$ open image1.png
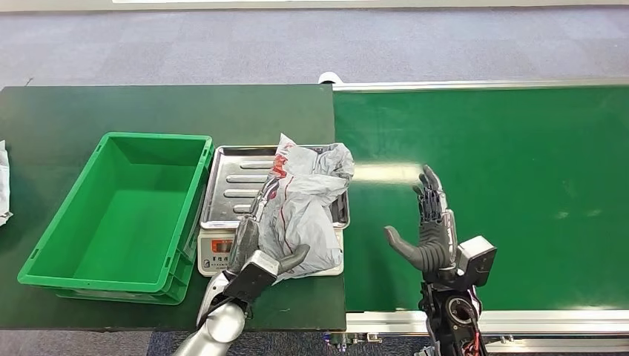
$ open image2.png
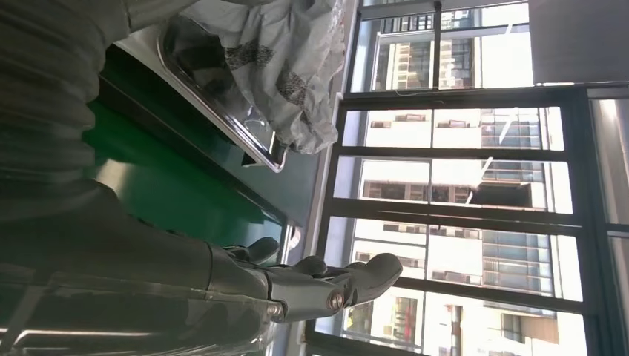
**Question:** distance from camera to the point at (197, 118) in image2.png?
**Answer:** The camera is 14.8 inches from the point at (197, 118) in image2.png.

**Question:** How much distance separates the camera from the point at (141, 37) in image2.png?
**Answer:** Roughly 8.6 inches from the viewpoint.

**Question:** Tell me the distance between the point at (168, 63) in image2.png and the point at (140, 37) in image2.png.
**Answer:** Around 1.0 inches.

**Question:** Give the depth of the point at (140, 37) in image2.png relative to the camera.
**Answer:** That's 8.6 inches.

